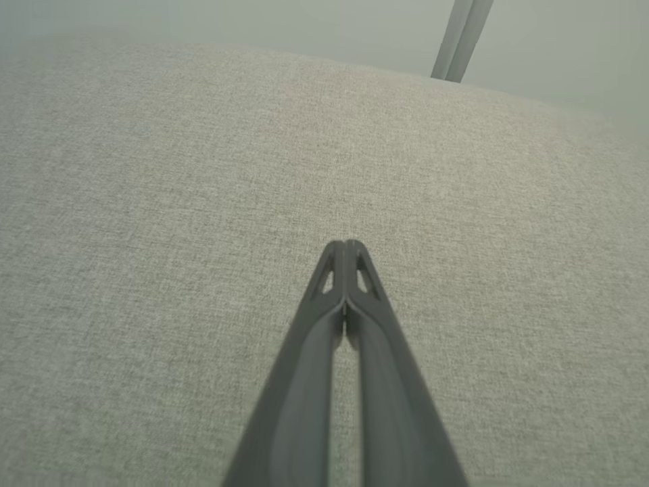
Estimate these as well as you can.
Which is nearer in depth, point (545, 205) or point (153, 287)?
[1] point (545, 205)
[2] point (153, 287)
2

Depth comparison between point (558, 393) and point (462, 109): which is farther?
[1] point (462, 109)
[2] point (558, 393)
1

Under 22 inches from the camera, point (389, 119)?
[1] Yes
[2] No
1

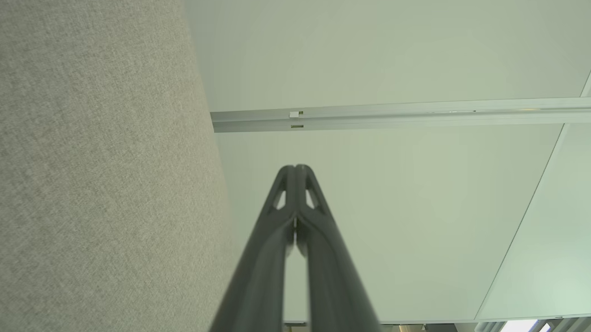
Which is nearer in depth, point (589, 62) or point (17, 94)?
[1] point (17, 94)
[2] point (589, 62)
1

Depth comparison between point (298, 193) and point (546, 231): which is farther?
[1] point (298, 193)
[2] point (546, 231)
2

Under 50 inches from the camera, point (433, 63)?
[1] No
[2] Yes
2

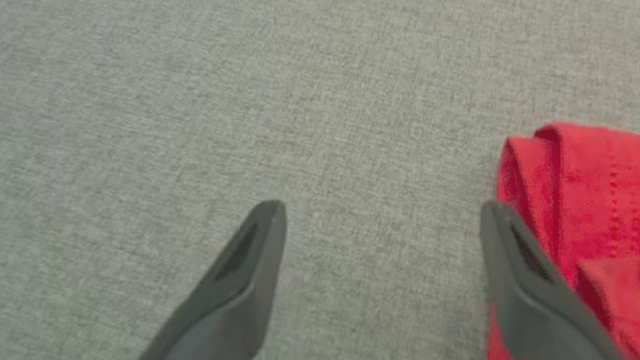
Which is nearer in depth, point (577, 19) or point (462, 265)?
[1] point (577, 19)
[2] point (462, 265)
2

Depth comparison between point (240, 352) and point (240, 63): which is farther?
[1] point (240, 63)
[2] point (240, 352)
1

Under 10 inches from the camera, point (385, 21)?
[1] Yes
[2] No
1

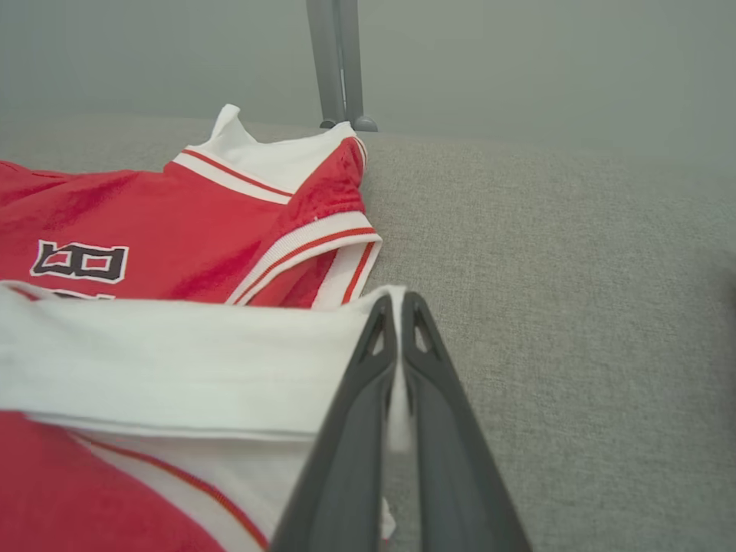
Which is nearer in depth, point (395, 251) or point (726, 188)?
[1] point (726, 188)
[2] point (395, 251)
2

Depth comparison between point (627, 38) and point (231, 282): which is farther?
[1] point (231, 282)
[2] point (627, 38)
2

Under 6 inches from the camera, point (147, 132)?
[1] Yes
[2] No
2

